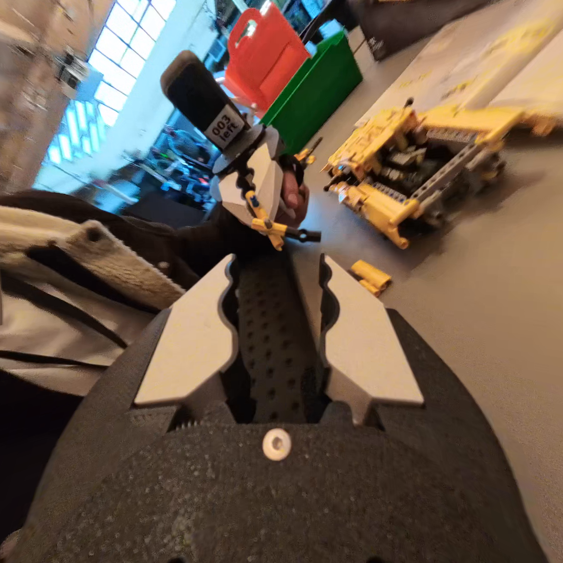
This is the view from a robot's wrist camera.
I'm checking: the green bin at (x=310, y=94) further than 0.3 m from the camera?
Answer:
Yes.
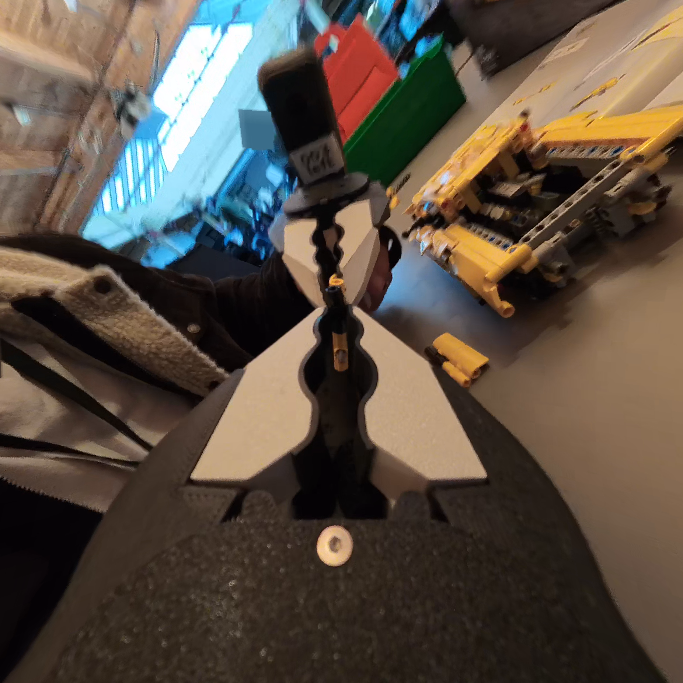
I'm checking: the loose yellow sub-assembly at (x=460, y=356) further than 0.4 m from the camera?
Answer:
No.
